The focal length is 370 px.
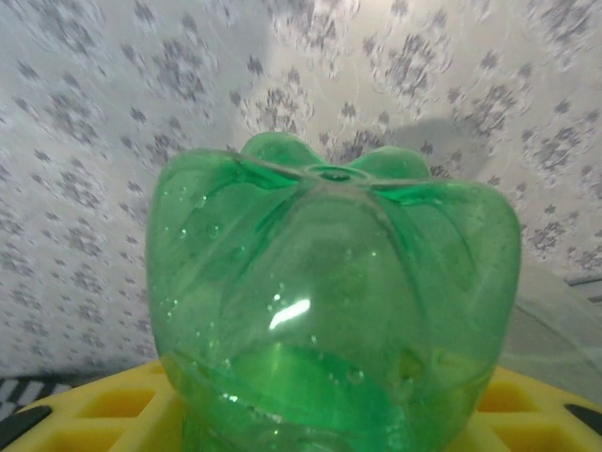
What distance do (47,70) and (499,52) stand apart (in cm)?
36.2

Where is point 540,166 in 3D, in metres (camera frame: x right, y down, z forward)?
(0.235, -0.059, 0.360)

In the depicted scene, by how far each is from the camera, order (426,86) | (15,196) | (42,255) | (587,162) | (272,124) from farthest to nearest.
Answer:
(42,255)
(15,196)
(587,162)
(272,124)
(426,86)

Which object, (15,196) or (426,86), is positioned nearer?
(426,86)

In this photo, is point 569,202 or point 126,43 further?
point 569,202

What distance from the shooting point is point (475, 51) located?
283 millimetres

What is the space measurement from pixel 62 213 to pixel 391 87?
1.221 ft

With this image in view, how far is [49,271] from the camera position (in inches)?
19.00

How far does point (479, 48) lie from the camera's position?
0.282 m

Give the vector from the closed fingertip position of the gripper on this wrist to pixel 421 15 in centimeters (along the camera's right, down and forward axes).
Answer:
(8.6, -18.9, 17.2)

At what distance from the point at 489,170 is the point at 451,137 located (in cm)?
6.1

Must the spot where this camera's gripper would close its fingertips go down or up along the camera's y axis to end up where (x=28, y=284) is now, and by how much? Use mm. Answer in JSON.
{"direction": "down", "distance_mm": 46}

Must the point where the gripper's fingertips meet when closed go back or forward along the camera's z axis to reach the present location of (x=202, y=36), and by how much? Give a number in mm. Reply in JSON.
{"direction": "forward", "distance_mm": 184}

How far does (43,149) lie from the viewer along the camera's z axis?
1.144 feet

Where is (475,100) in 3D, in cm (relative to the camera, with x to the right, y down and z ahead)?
(14.8, -10.8, 31.2)

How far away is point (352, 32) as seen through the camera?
27.4 centimetres

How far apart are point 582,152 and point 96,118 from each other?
17.85 inches

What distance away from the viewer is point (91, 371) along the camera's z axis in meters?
0.700

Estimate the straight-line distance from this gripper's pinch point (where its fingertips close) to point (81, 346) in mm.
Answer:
680

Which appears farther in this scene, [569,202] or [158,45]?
[569,202]

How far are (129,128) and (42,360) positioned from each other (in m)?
0.574

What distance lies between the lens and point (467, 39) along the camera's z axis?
0.277 metres

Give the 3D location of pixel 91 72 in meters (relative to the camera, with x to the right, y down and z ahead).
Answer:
(-0.172, -0.126, 0.296)

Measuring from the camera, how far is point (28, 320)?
572 mm

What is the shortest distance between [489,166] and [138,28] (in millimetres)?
332

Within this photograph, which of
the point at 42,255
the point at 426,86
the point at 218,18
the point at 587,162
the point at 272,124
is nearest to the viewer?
the point at 218,18

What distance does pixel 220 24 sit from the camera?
27.1 centimetres
